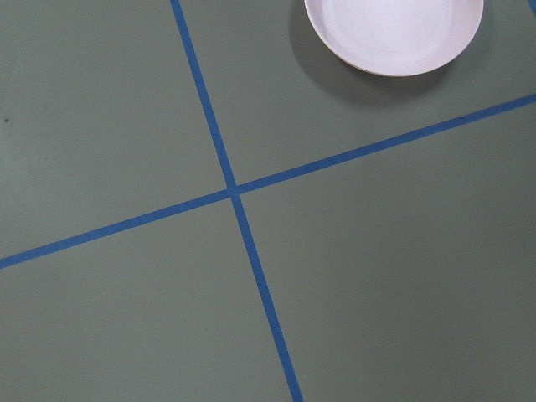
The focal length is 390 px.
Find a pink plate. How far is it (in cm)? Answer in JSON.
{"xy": [394, 38], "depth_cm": 44.5}
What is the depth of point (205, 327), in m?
0.405
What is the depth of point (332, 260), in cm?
41.5
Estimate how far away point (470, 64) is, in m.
0.445
